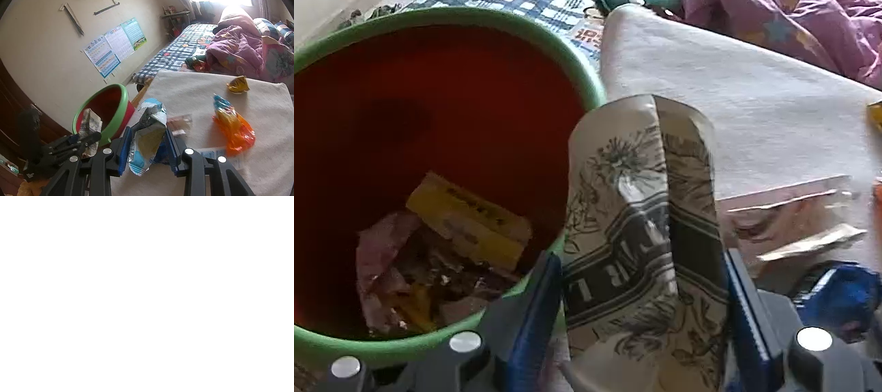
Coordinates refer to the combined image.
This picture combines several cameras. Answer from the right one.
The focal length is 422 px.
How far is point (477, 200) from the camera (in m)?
0.361
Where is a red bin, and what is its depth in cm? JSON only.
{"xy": [303, 164], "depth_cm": 22.9}
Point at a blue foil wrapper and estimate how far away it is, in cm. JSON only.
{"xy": [842, 294], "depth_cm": 20.8}
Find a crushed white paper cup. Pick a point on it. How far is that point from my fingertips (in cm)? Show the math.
Where the fingertips would meet: at (641, 265), depth: about 13.1 cm
Crushed white paper cup: at (645, 260), depth: about 9.4 cm
Forward = object depth - fingertip depth = 9.4 - 13.1 = -3.7 cm
Right of the fingertips: about 0.1 cm
Down from the fingertips: about -1.1 cm
Straight-line distance = sqrt(forward^2 + right^2 + down^2) = sqrt((-3.7)^2 + 0.1^2 + (-1.1)^2) = 3.9 cm
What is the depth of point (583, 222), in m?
0.105
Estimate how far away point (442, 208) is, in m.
0.345
